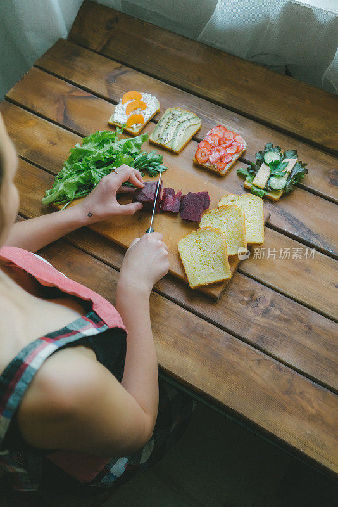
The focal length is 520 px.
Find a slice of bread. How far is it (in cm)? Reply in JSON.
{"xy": [204, 256], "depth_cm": 92.1}
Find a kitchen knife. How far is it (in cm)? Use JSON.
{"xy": [154, 206], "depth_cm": 96.7}
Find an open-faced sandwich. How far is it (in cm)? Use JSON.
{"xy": [273, 172], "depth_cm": 100.0}
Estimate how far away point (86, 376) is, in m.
0.653
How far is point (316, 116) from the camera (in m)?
1.087
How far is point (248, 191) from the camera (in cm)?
101.3
